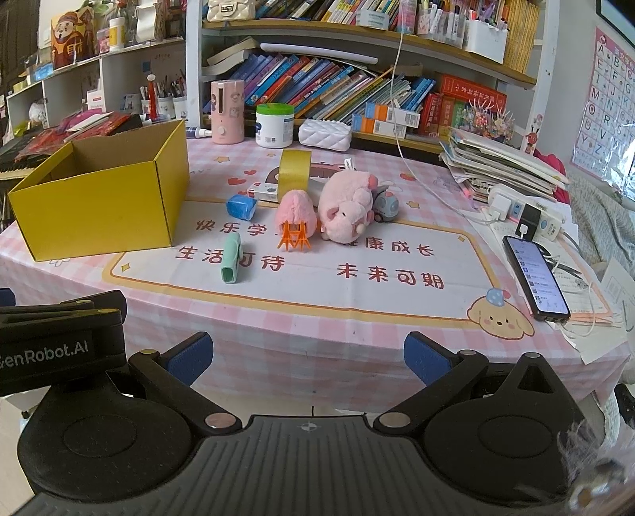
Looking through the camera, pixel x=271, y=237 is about 0.389 m away.
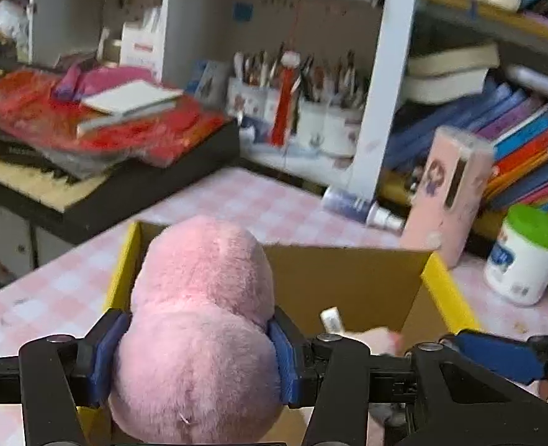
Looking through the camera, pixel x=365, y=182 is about 0.656 m away.
